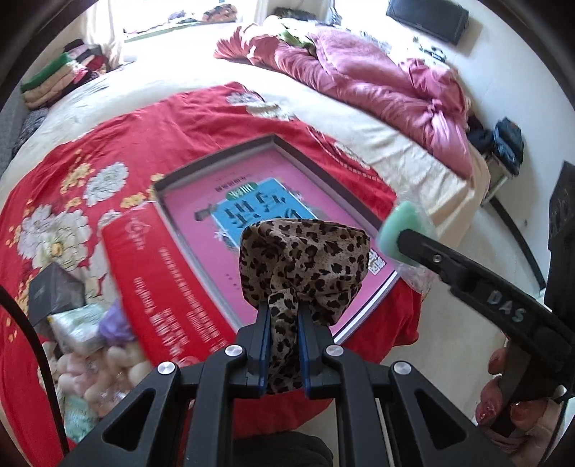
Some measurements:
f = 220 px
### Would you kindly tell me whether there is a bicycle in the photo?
No, there is no bicycle in the photo.

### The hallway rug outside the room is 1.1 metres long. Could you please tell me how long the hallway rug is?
The hallway rug is 1.1 metres long.

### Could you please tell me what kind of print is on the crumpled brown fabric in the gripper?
It has a leopard-style print with dark spots.

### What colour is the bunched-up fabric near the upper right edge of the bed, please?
The bunched-up fabric is pink.

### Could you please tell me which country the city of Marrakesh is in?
Morocco

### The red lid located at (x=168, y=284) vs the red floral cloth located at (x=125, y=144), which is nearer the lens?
It looks like the red lid is nearer.

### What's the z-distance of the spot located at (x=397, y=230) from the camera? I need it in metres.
I'd estimate 0.146 m.

